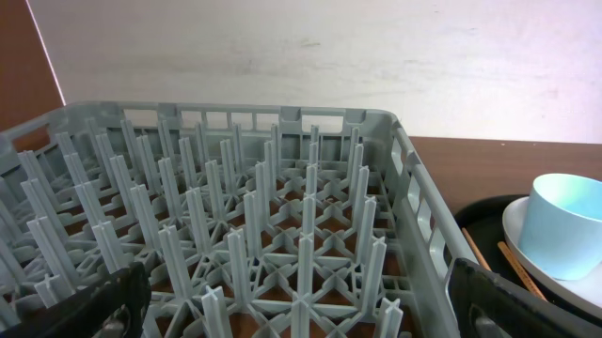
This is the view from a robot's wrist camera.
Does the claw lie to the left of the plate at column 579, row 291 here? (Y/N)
Y
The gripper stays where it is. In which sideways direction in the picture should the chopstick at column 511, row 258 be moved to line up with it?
Left
